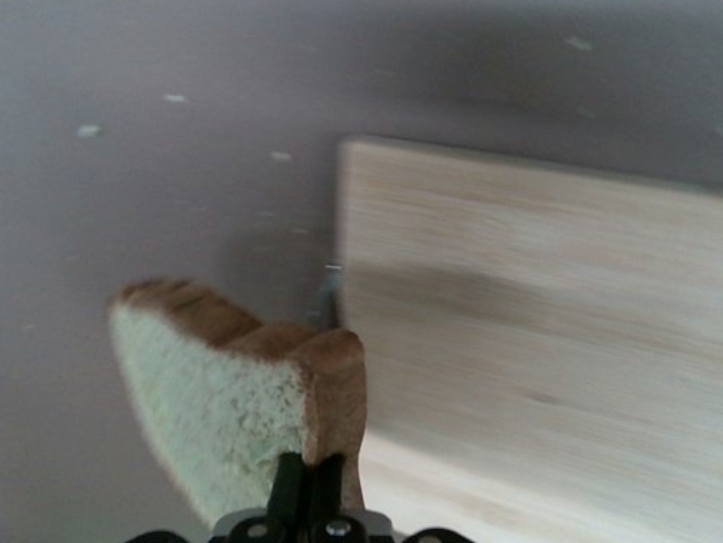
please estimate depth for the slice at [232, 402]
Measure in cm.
Approx. 17.0 cm

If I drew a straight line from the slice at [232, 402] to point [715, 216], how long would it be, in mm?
Approx. 182 mm

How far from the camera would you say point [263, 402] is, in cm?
Approx. 16.0 cm

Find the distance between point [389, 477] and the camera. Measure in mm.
Approx. 323 mm

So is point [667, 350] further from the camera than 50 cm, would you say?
No

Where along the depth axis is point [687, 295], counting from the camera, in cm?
Approx. 21.7 cm

